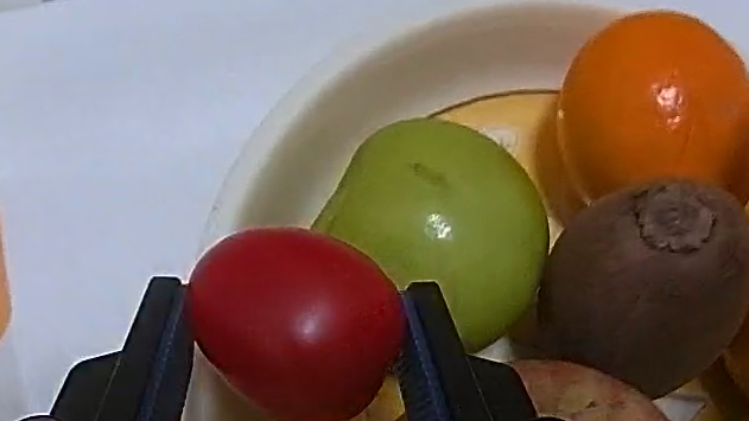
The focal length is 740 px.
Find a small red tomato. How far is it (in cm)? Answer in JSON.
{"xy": [292, 325], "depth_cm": 10.4}
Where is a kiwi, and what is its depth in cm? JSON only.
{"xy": [652, 285], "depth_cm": 12.7}
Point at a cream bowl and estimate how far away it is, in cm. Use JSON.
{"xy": [259, 152], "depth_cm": 16.8}
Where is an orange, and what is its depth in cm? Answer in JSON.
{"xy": [662, 104], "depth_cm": 15.8}
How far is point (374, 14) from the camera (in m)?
0.24
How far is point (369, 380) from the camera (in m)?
0.11
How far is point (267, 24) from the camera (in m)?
0.24
